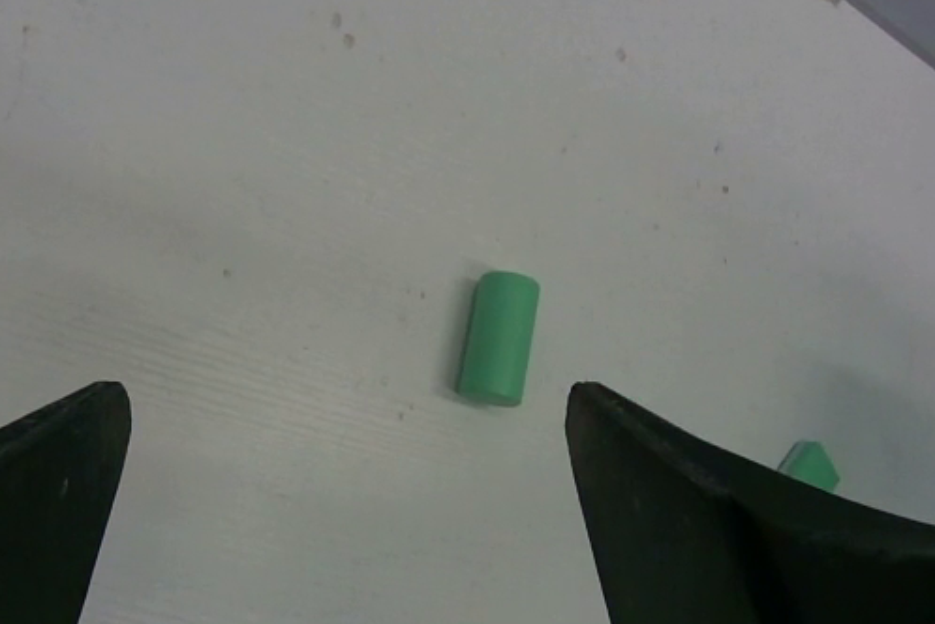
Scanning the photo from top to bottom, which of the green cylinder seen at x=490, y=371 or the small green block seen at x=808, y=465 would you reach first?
The green cylinder
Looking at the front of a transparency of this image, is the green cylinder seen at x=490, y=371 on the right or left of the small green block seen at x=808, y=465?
Left
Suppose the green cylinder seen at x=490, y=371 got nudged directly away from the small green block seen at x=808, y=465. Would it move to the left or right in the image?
Left
